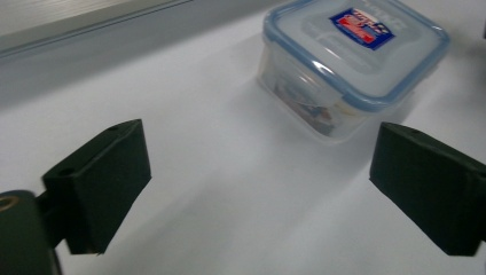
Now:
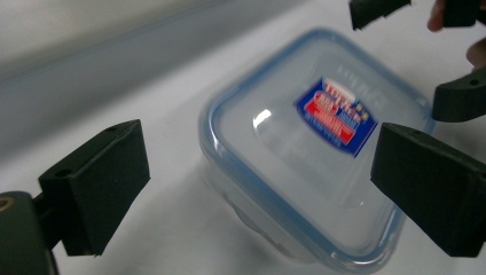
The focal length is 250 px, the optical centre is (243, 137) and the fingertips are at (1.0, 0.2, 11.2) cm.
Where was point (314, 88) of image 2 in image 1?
[345, 12]
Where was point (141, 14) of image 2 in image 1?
out of view
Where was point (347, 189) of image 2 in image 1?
[367, 65]
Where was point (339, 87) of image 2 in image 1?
[365, 14]
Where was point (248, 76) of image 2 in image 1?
[297, 1]
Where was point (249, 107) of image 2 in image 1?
[298, 16]
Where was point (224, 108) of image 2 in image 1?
[280, 15]
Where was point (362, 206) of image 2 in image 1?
[379, 76]
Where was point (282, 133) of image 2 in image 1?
[320, 31]
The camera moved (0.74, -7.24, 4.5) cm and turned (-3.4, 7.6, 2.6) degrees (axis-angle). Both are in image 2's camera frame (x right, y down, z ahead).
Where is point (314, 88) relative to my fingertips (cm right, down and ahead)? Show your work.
Match in image 1: (345, 12)
Lens distortion: small
Without the rotation = (345, 12) rotated by (3.4, -7.6, -2.6) degrees = (305, -5)
Disparity in y = -5 − 88 = -93 px
Pixels from centre = -5 − 137 = -142 px
Depth = (focal length × move down − pixels from centre × move ahead) ÷ disparity = (250 × (-7.24) − (-142) × 4.5) ÷ (-93) = (-1810 − (-639)) ÷ (-93) = -1171 ÷ (-93) = 12.6 cm
Right of the camera = (x − centre x) × depth ÷ focal length = (314 − 243) × 12.6 ÷ 250 = 3.6 cm
Down from the camera = (y − centre y) × depth ÷ focal length = (88 − 137) × 12.6 ÷ 250 = -2.5 cm
Offset = (right, down, depth) − fingertips = (3.6, -2.5, 12.6) − (1.0, 0.2, 11.2) = (2.6, -2.7, 1.4) cm
Is that point where the fingertips would close? no
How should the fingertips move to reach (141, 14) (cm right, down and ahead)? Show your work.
Match in image 1: out of view, so can't triangulate
Depth by eye ≈ 17.2 cm
Right of the camera ≈ -7.1 cm
Down from the camera ≈ -8.6 cm
Offset = (right, down, depth) − fingertips = (-7.1, -8.6, 17.2) − (1.0, 0.2, 11.2) = (-8.1, -8.8, 6.0) cm
Is that point where the fingertips would close? no
